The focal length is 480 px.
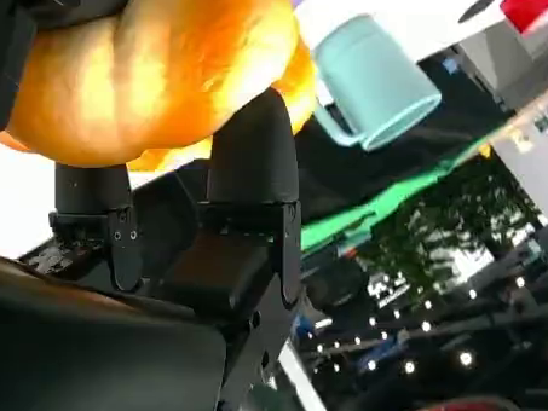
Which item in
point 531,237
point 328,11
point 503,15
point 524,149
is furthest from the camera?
point 531,237

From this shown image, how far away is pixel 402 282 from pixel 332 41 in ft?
15.060

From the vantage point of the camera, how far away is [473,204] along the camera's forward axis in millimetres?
4647

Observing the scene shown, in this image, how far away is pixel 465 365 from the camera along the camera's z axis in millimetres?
4945

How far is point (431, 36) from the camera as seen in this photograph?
596 millimetres

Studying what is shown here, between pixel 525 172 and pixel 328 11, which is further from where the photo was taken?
pixel 525 172

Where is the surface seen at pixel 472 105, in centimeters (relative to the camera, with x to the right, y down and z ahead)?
(43.2, -21.9, 107.8)

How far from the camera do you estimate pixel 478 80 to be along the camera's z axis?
1.107 meters

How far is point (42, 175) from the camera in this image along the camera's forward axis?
1.158 ft

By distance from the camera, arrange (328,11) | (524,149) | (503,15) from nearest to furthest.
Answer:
(328,11) < (503,15) < (524,149)

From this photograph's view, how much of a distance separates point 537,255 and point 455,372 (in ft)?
4.682

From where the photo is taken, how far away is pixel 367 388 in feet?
16.138

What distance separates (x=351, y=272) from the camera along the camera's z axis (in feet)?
12.159

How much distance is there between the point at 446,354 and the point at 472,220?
1453mm

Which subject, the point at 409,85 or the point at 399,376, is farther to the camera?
the point at 399,376

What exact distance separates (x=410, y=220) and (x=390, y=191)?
388.4 cm

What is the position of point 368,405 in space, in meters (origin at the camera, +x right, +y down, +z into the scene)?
(0.954, 2.044, 4.879)

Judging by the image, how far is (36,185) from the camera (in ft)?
1.179

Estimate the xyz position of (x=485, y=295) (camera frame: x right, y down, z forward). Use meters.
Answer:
(2.107, 0.906, 4.910)

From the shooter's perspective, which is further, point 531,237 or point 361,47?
point 531,237

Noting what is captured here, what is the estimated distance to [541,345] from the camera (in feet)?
15.200

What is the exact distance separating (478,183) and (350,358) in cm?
215.8

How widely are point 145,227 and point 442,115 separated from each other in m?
0.670
